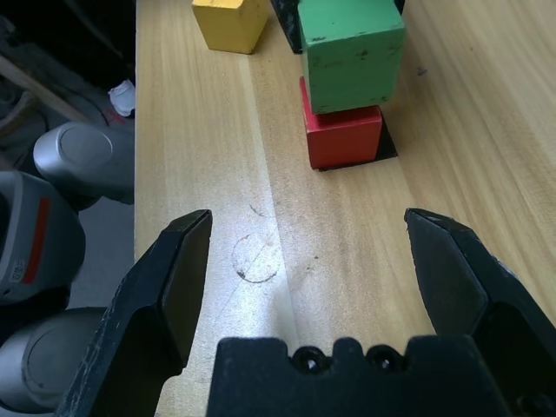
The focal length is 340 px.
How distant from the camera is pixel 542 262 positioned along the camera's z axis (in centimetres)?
17.3

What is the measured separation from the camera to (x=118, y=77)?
126.1 cm

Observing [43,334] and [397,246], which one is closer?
[397,246]

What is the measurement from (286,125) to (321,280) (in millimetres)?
107

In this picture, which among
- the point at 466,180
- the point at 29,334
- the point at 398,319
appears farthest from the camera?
the point at 29,334

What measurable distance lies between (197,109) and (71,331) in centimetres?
25.2

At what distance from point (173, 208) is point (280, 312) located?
97 millimetres

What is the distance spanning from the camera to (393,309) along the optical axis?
0.577 feet

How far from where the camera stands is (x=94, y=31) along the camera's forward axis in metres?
1.09

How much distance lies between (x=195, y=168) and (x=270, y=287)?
0.318ft

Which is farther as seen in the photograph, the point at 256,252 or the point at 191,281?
the point at 256,252

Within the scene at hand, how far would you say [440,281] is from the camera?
0.323 ft

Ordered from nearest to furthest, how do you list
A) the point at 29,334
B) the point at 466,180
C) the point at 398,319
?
the point at 398,319, the point at 466,180, the point at 29,334

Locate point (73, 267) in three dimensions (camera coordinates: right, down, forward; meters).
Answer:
(-0.238, 0.070, 0.403)

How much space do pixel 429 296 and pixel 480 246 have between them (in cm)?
2.3

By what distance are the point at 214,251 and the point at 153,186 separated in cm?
6.7

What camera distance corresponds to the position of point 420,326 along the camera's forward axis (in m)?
0.17

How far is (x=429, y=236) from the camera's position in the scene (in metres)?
0.11

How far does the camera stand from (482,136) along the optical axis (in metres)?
0.21

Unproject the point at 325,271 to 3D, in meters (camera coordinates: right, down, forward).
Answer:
(0.028, 0.035, 0.190)

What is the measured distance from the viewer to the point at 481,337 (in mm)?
81

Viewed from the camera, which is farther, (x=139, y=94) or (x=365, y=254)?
(x=139, y=94)

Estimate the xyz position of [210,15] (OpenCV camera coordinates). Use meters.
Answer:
(-0.046, -0.139, 0.245)
